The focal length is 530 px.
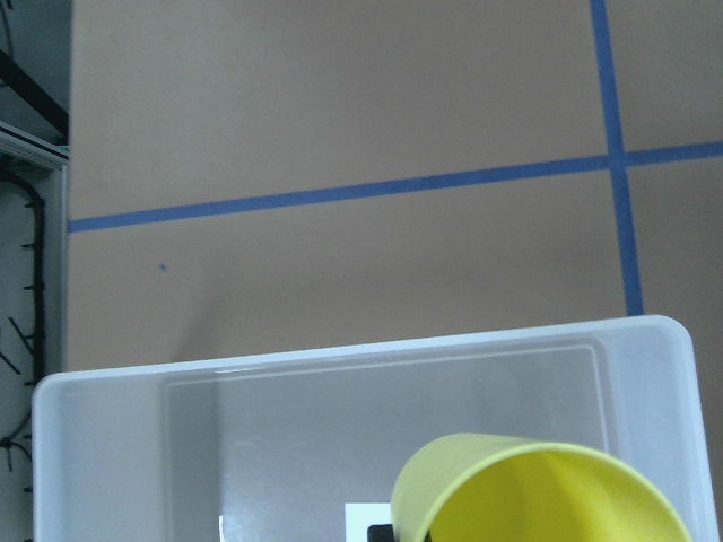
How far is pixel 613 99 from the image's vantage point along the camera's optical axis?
343 millimetres

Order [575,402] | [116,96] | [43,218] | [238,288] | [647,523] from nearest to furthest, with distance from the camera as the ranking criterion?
[647,523] < [575,402] < [238,288] < [116,96] < [43,218]

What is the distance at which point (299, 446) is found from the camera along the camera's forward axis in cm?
35.4

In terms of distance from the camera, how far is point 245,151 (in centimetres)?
38.4

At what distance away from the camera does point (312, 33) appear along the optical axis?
385 millimetres

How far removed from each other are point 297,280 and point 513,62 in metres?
0.210

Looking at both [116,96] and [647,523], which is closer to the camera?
[647,523]

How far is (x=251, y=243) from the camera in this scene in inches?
14.82

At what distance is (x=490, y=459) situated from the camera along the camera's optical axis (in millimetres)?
167

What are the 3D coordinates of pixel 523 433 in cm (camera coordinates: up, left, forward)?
(-10.0, -10.1, 33.0)

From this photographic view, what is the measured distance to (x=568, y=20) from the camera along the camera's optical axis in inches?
13.91

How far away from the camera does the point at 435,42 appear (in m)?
0.368

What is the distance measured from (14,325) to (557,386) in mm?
1296

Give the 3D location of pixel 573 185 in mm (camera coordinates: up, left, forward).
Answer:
(58, -137, 342)

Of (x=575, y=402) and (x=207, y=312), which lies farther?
(x=207, y=312)

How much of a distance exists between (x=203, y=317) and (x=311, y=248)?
92 mm

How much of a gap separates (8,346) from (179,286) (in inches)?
43.25

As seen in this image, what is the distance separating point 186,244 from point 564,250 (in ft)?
0.861

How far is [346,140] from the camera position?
37.2 cm

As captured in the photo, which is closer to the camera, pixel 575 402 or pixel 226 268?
pixel 575 402

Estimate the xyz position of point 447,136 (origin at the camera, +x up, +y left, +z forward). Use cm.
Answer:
(9.4, -5.9, 35.9)

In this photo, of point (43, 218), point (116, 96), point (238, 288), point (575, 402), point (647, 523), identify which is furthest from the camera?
point (43, 218)

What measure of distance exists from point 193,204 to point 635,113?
12.17 inches
